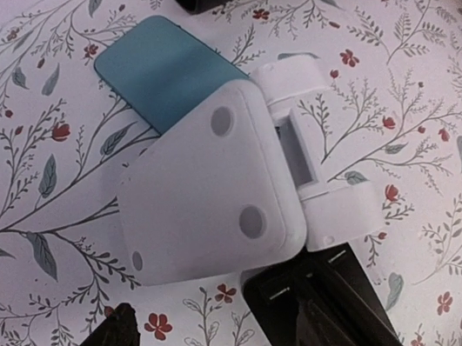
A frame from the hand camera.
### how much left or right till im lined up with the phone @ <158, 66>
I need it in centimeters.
4.2 centimeters left

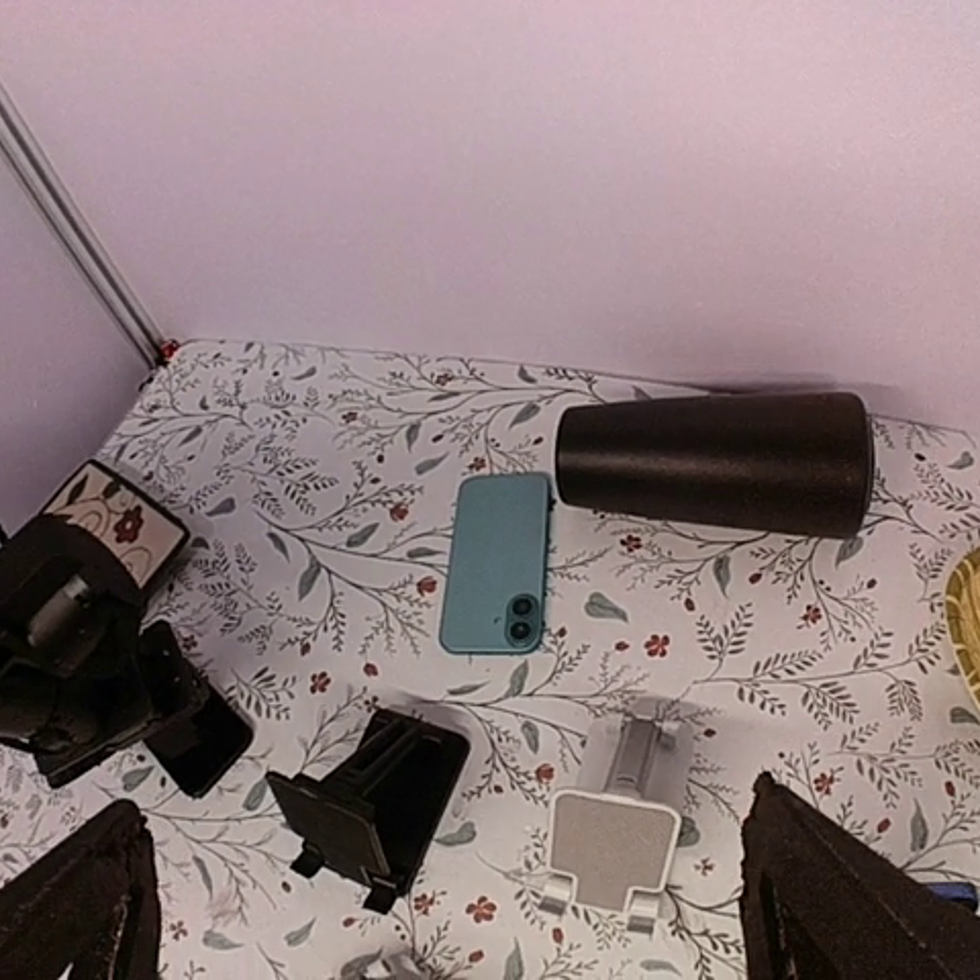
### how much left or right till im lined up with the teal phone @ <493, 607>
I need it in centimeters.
3.7 centimeters right

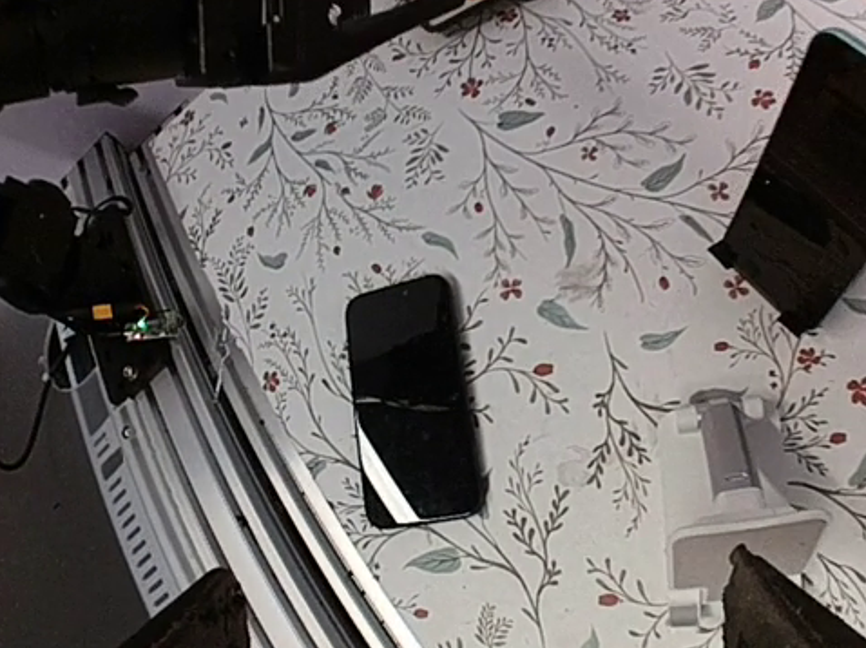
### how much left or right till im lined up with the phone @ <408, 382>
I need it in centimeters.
4.1 centimeters left

